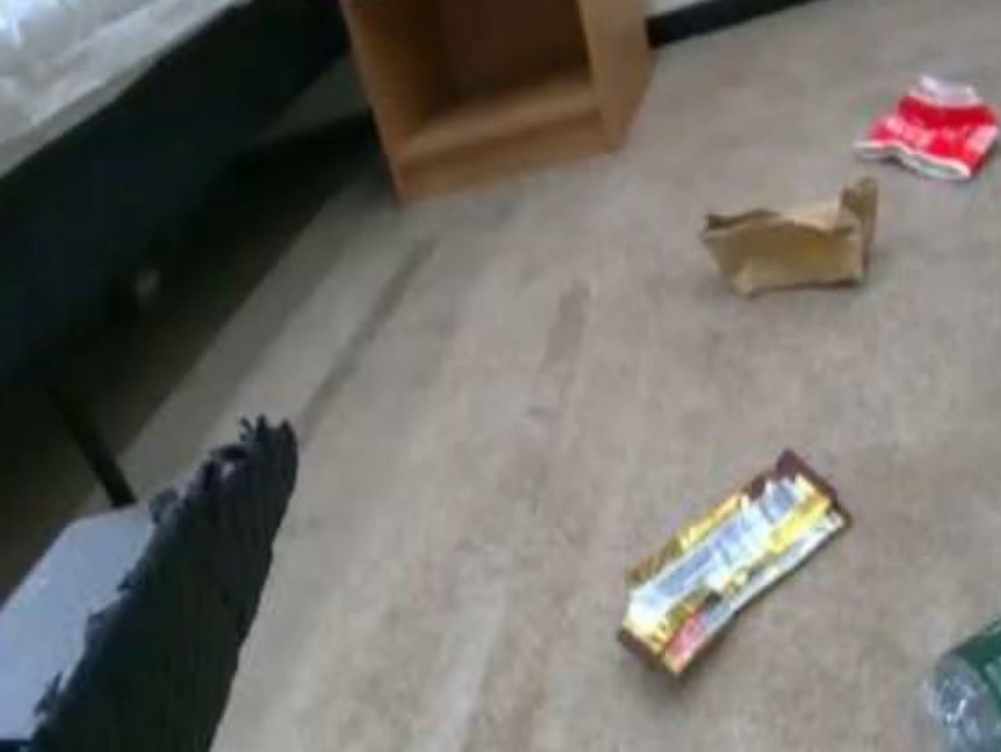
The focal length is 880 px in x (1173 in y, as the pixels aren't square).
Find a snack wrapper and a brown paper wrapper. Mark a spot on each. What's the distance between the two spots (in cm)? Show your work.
Snack wrapper: at (732, 562), depth: about 67.1 cm
Brown paper wrapper: at (790, 239), depth: about 91.0 cm
Offset in the image plane: about 25.3 cm
Depth offset = 91.0 - 67.1 = 23.9 cm
Total distance = sqrt(offset in the image plane^2 + depth offset^2) = sqrt(25.3^2 + 23.9^2) = 34.8 cm
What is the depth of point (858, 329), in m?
0.852
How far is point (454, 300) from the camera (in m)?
1.187
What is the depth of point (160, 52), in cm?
112.9
